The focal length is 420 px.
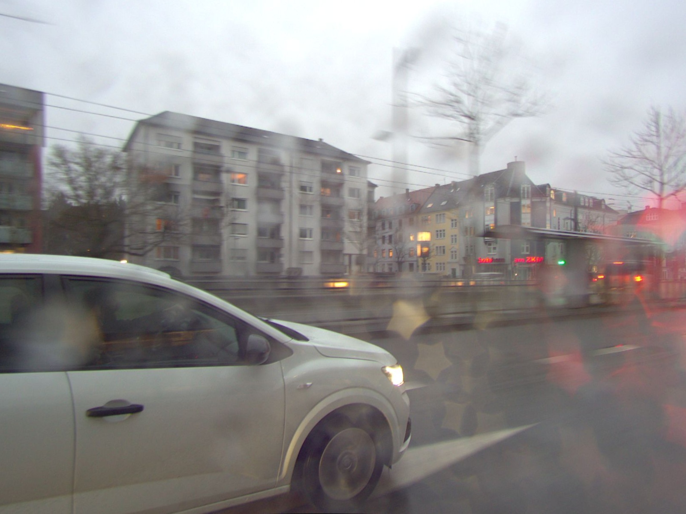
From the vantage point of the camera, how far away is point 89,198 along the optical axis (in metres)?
30.8

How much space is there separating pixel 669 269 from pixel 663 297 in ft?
13.4

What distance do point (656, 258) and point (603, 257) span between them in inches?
242

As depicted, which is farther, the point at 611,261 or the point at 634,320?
the point at 611,261

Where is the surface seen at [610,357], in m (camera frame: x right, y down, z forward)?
(4.41, 1.60, 7.20)

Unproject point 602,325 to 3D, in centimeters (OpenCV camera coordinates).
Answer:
(653, 168, 1101)

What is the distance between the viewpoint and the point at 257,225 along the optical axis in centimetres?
4735

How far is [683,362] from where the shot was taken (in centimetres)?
692

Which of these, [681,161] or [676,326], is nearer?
[676,326]

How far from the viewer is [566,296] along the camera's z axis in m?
14.6

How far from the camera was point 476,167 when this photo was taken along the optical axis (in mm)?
13055

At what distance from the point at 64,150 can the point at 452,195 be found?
3313 cm

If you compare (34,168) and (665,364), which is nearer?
(665,364)

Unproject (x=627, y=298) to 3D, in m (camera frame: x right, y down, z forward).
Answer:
(11.21, 1.58, 17.22)

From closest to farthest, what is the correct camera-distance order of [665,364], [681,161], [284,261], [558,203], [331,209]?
[665,364] < [681,161] < [284,261] < [331,209] < [558,203]

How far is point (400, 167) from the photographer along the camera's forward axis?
1057 cm

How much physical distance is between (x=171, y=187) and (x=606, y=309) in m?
14.2

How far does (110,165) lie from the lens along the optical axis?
97.5 ft

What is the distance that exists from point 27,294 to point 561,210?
294 feet

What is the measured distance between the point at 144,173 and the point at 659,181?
119 feet

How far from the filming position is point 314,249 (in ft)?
164

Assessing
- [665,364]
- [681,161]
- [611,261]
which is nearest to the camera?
[665,364]

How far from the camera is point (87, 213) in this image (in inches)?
1423
